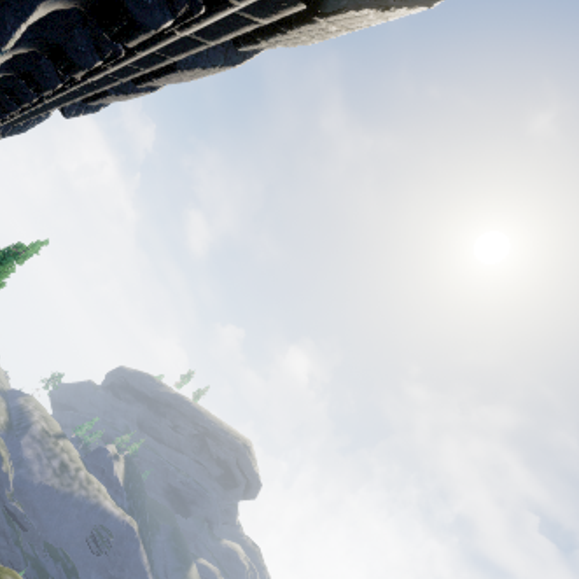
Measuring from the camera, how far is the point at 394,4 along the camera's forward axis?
391 cm

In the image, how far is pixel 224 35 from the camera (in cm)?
307

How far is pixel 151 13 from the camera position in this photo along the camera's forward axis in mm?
2137

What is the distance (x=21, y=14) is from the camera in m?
1.90

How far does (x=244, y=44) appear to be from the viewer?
15.4 ft

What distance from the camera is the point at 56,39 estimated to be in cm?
286

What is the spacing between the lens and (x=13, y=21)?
6.18ft

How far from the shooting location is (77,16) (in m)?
2.90

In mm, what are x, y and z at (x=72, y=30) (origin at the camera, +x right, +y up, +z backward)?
(-1114, 1261, -2897)

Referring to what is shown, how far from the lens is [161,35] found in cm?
268
